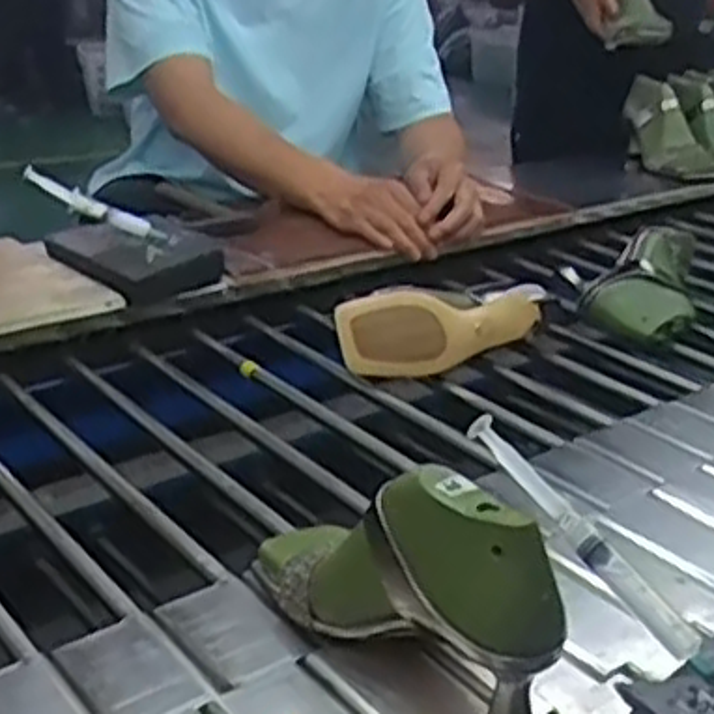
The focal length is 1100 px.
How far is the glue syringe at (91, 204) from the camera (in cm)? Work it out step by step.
Edges: (22, 174), (171, 244)
Actual size ≈ 17.2 cm
Size in pixels = √((171 − 22)² + (244 − 174)²) = 165 px
Depth = focal length × actual size ÷ size in pixels = 1100 × 17.2 ÷ 165 = 114.7 cm
